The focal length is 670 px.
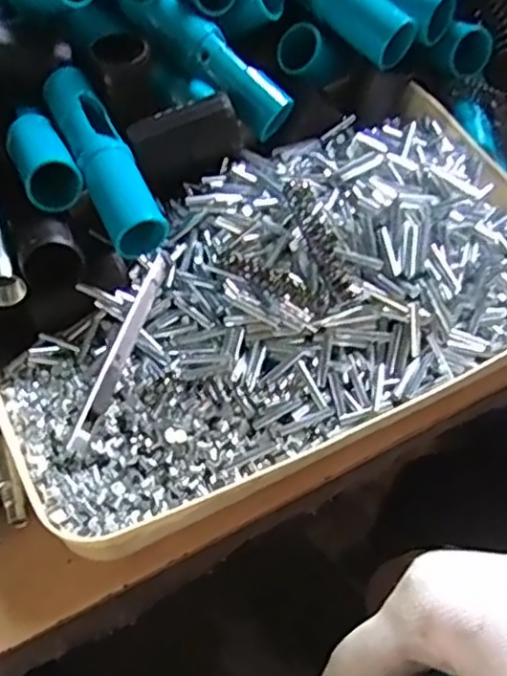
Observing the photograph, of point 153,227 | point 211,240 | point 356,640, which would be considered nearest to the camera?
point 356,640

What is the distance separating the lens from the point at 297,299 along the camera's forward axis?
368 millimetres

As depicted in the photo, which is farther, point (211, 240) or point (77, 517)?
point (211, 240)

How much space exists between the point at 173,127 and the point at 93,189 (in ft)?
0.215

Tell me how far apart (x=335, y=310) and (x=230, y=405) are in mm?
75

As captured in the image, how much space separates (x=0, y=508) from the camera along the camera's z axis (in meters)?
0.347

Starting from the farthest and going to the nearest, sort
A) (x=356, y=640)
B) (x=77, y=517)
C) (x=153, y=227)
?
(x=153, y=227) → (x=77, y=517) → (x=356, y=640)

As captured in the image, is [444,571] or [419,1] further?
[419,1]

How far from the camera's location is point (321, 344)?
0.357 metres

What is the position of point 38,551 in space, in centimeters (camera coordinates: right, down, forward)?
(-11.2, 11.2, 33.7)

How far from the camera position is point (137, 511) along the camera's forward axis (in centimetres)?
32.1

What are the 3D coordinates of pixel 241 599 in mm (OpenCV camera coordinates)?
(-16, 342, 848)

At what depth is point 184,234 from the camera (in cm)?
40.7

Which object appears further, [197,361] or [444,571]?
[197,361]

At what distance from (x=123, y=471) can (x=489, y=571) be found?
175 mm

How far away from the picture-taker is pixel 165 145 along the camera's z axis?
1.337 feet

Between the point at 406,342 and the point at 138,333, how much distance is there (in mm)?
144

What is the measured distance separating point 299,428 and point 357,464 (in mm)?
57

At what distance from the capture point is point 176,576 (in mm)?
352

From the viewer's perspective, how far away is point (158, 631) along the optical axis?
77.4 centimetres

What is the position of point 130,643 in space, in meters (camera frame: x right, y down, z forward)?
(-0.143, 0.356, 0.745)

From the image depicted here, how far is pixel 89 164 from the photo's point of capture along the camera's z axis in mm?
375

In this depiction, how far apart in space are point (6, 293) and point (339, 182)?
0.197 m
